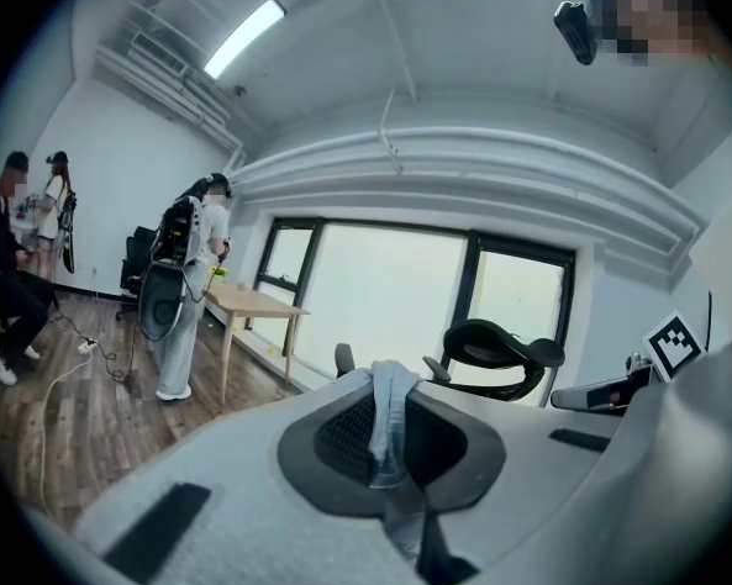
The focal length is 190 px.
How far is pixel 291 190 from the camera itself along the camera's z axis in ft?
6.451

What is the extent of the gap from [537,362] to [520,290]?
126.2cm

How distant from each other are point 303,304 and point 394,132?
1801 millimetres

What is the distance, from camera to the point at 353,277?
1.840 m

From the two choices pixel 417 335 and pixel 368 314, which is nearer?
pixel 417 335

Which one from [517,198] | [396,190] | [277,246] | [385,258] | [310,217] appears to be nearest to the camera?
[517,198]

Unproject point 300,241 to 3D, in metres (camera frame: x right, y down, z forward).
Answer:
(-0.808, -0.625, 2.189)

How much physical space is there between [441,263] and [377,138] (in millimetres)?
1073

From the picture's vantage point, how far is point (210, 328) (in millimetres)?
2118

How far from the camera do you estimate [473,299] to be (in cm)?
136.1

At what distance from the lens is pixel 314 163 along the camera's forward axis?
4.501ft

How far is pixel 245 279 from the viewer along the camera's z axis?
88.28 inches

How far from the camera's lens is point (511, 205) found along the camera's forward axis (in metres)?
1.030

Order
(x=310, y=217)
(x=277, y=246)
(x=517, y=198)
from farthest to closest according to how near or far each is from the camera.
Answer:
1. (x=277, y=246)
2. (x=310, y=217)
3. (x=517, y=198)

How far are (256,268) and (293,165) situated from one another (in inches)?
57.85

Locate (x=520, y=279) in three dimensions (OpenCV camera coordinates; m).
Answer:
(1.219, -0.095, 1.204)

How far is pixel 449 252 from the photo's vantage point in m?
1.486

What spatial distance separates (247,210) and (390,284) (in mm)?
2354

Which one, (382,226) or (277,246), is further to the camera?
(277,246)

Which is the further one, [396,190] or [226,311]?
[396,190]

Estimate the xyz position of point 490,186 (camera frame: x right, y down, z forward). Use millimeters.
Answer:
(890, -761, 1062)

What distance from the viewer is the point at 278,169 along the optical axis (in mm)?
1582

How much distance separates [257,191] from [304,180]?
1.028 m
